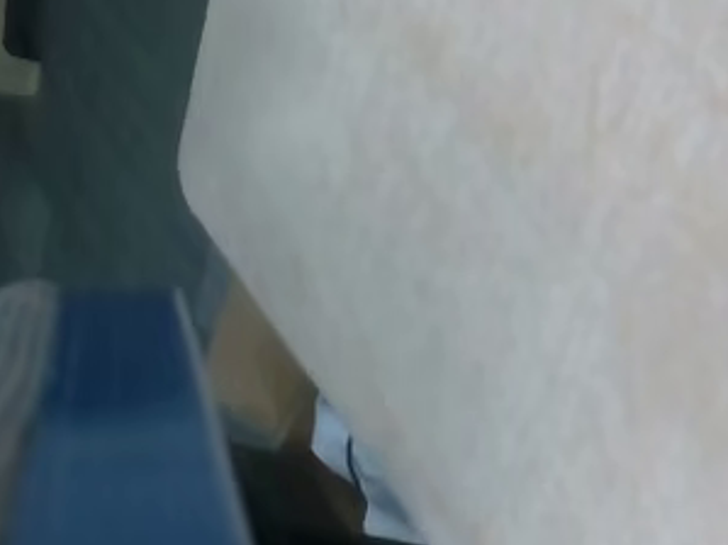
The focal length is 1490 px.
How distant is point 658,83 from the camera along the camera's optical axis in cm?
40.4

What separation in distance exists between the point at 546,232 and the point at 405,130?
103 millimetres

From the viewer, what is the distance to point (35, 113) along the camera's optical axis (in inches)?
157.88

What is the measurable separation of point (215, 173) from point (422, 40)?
0.691 ft

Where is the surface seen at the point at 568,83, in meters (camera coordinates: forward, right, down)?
(0.443, 0.060, -0.055)

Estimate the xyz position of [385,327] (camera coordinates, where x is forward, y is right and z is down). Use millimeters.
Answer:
(544, 8, 20)

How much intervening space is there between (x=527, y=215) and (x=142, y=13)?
110.37 inches

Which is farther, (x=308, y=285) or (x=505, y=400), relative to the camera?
(x=308, y=285)

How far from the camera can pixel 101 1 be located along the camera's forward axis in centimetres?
347.1

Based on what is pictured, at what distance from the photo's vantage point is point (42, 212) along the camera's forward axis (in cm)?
390.6

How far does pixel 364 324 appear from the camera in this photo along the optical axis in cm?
56.0

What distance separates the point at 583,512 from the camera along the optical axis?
1.399ft

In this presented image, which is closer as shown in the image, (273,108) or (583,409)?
(583,409)

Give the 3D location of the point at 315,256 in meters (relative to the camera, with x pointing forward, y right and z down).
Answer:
(0.606, -0.020, -0.006)

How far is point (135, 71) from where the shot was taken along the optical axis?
3203 millimetres

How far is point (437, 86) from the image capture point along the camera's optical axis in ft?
1.70

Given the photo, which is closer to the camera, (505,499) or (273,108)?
(505,499)

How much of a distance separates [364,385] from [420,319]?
50 millimetres

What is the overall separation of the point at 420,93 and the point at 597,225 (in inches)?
4.80

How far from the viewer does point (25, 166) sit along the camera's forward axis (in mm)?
4105

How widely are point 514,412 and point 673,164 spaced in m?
0.10
